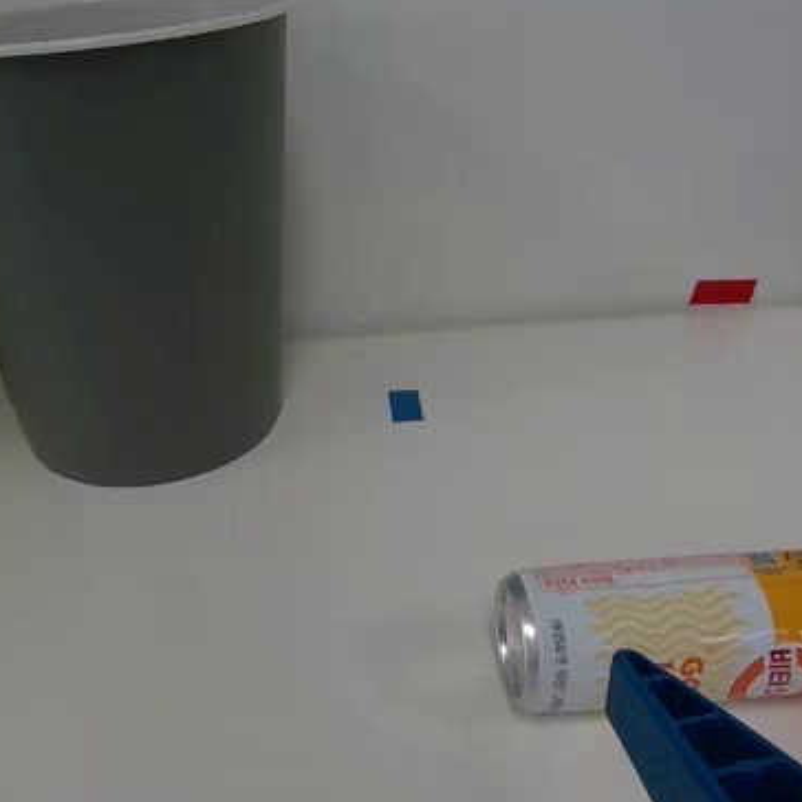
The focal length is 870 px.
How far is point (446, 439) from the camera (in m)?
0.49
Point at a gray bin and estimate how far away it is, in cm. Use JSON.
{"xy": [117, 217], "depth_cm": 38.1}
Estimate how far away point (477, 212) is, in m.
0.58
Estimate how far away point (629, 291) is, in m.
0.61
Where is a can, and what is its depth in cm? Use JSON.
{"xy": [719, 626], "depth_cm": 30.0}
